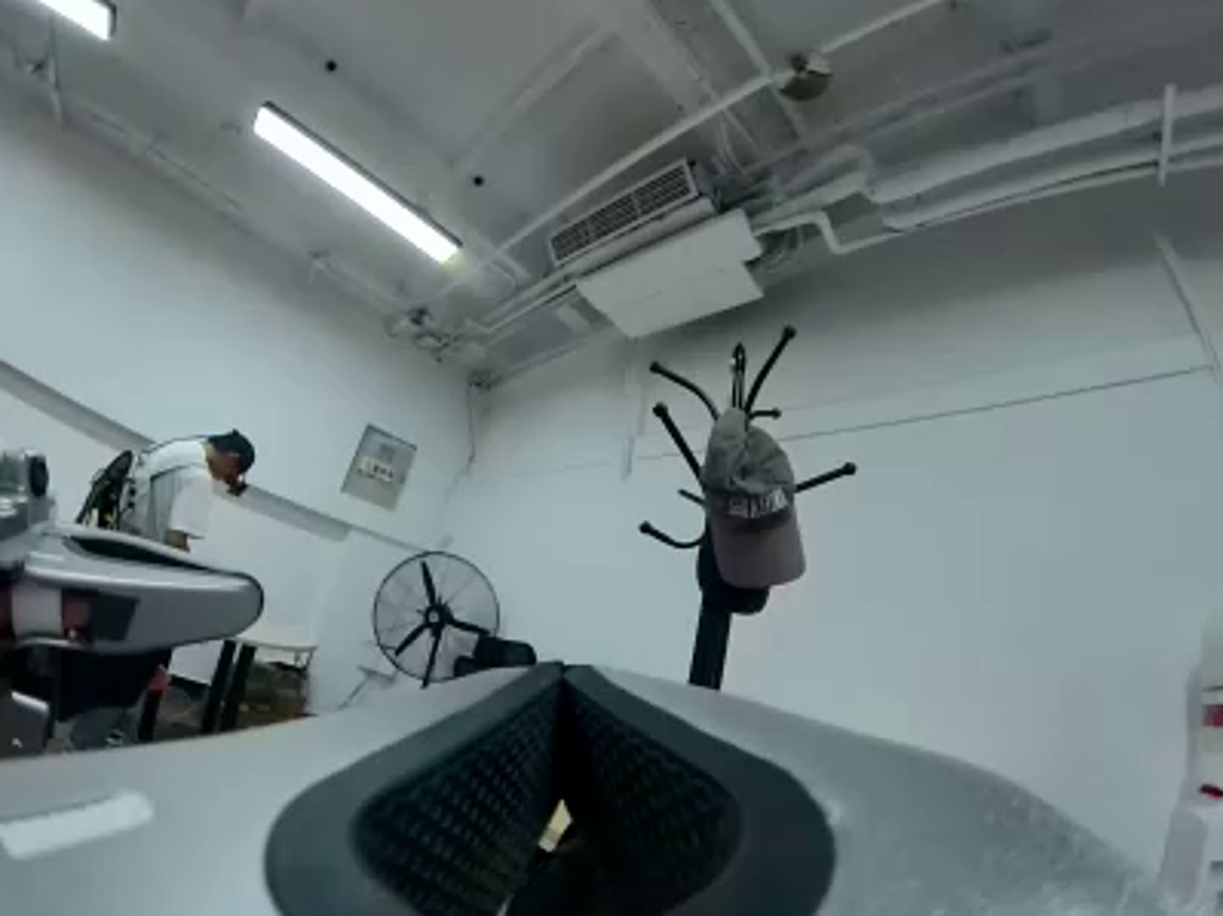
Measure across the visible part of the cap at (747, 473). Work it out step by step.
Physical span: about 24.6 cm
Endpoints: (740, 410), (762, 587)
Span in pixels = sqrt((762 - 740)^2 + (587 - 410)^2) = 178 px
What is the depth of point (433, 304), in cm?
325.6
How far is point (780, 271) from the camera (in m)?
2.27
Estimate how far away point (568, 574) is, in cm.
251.3
